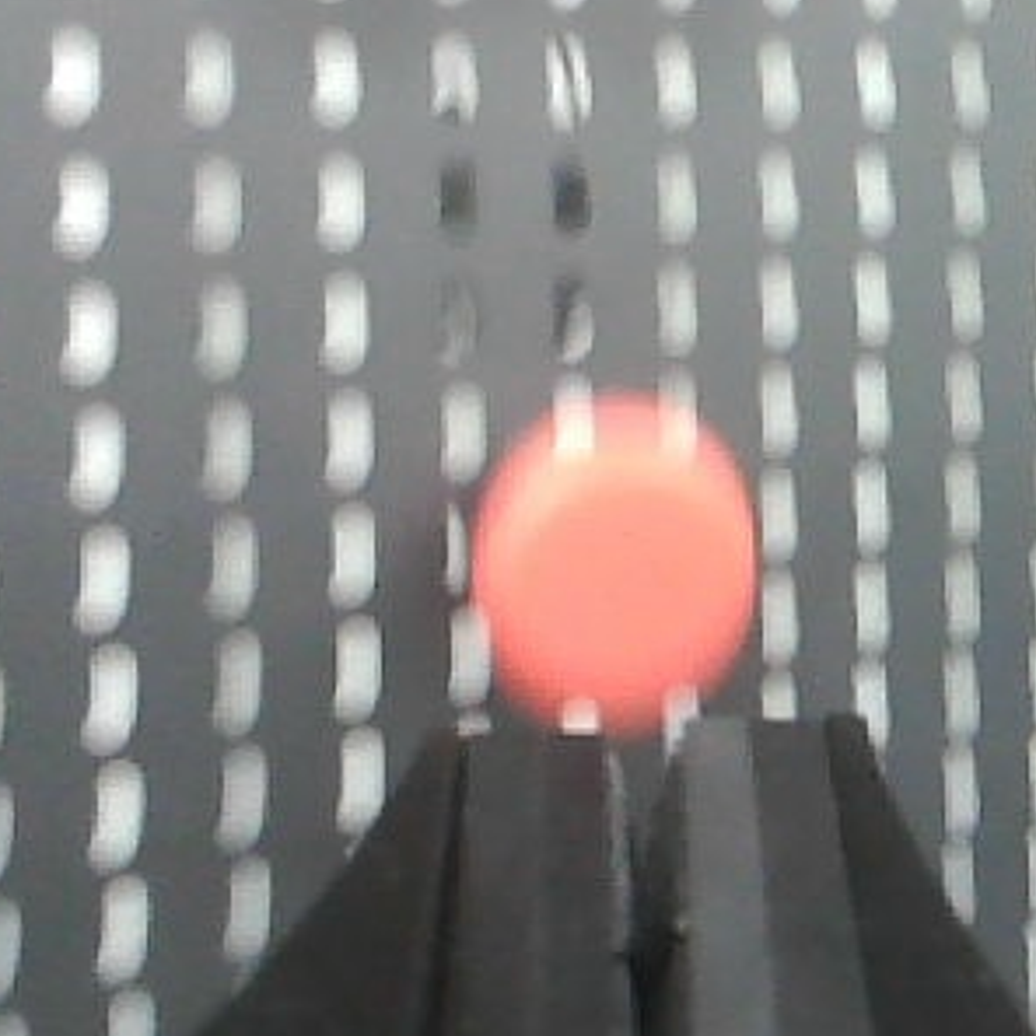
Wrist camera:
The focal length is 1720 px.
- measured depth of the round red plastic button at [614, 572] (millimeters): 227
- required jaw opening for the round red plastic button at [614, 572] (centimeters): 3.8
